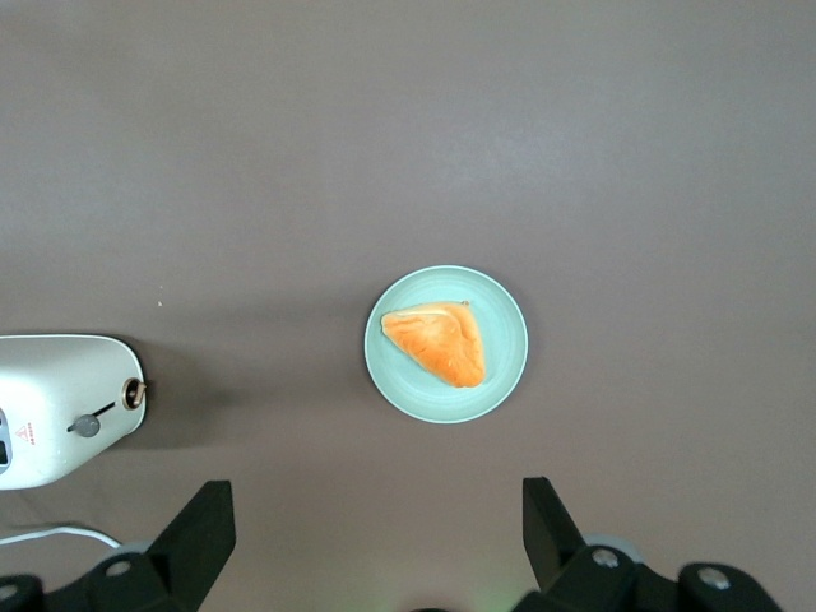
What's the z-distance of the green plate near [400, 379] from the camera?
approximately 62.4 cm

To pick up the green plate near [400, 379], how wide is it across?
approximately 20.1 cm

